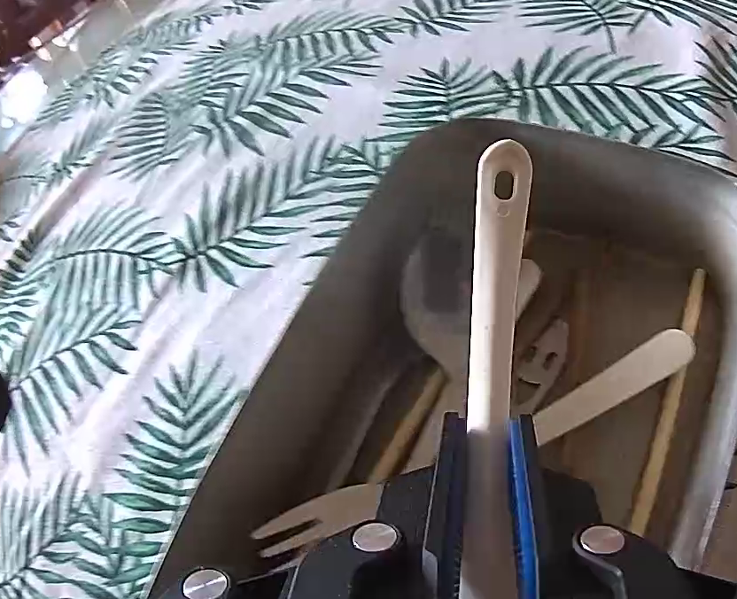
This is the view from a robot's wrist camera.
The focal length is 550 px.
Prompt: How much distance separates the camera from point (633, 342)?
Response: 6.7 in.

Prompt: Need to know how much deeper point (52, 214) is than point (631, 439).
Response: 7.2 in.

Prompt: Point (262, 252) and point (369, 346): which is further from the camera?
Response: Point (262, 252).

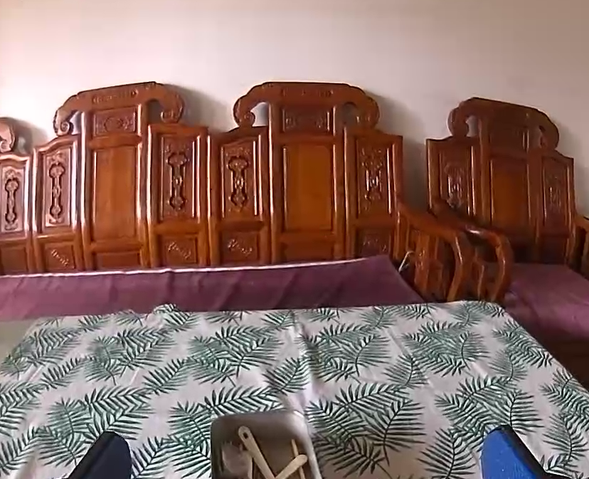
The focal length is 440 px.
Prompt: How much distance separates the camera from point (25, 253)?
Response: 58.7 in.

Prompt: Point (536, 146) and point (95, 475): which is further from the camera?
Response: Point (536, 146).

